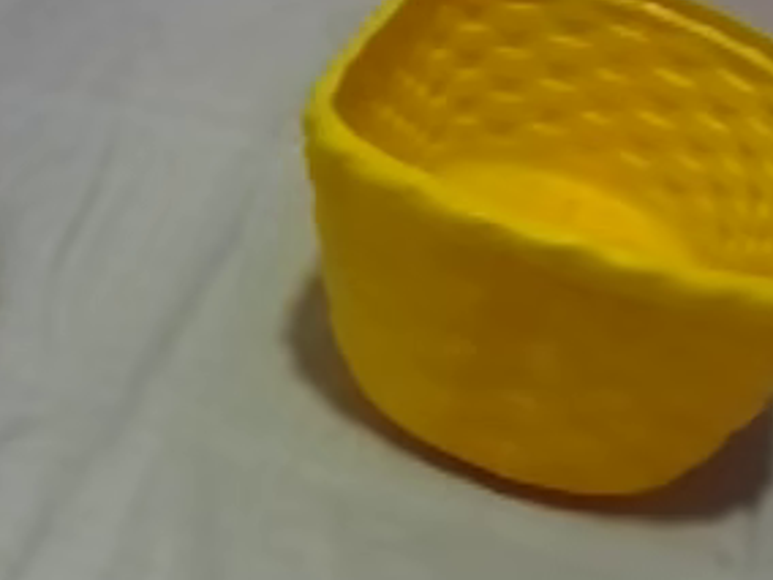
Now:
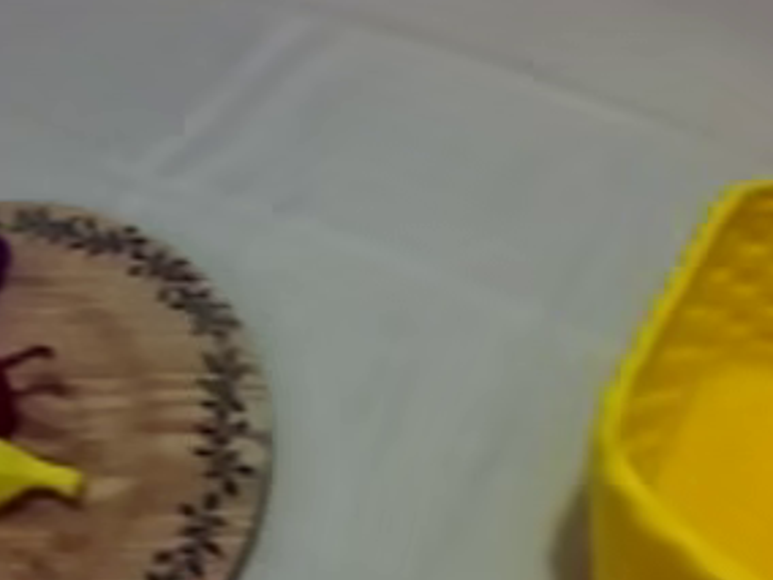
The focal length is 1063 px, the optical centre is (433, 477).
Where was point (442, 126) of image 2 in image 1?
[153, 8]
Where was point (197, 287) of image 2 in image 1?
out of view
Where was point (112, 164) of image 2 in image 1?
out of view
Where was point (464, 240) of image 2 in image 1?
[177, 90]
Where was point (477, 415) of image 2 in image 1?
[197, 222]
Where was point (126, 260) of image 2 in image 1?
out of view
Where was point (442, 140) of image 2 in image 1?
[153, 18]
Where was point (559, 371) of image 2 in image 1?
[281, 182]
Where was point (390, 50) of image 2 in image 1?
out of view
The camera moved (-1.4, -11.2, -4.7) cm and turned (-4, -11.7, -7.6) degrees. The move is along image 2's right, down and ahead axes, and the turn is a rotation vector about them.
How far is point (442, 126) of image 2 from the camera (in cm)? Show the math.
In image 1: (153, 8)
Lens distortion: too large to triangulate
Estimated depth ≈ 58.1 cm
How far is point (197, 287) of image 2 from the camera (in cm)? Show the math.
In image 1: out of view, so can't triangulate
Estimated depth ≈ 47.4 cm
